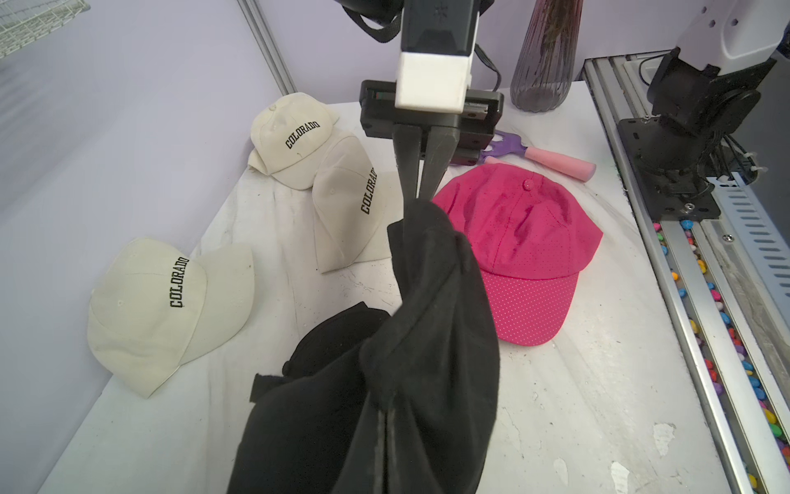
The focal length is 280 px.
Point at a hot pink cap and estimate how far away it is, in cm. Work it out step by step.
Location: (533, 235)
Opposite edges: (490, 161), (565, 316)
Size in the image = √((565 − 490)² + (316 − 161)²) = 172 px
True size ≈ 21.9 cm
Depth = focal length × true size / size in the image = 280 × 21.9 / 172 = 35.7 cm
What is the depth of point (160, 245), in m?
0.430
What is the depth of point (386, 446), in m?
0.067
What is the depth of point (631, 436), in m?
0.258
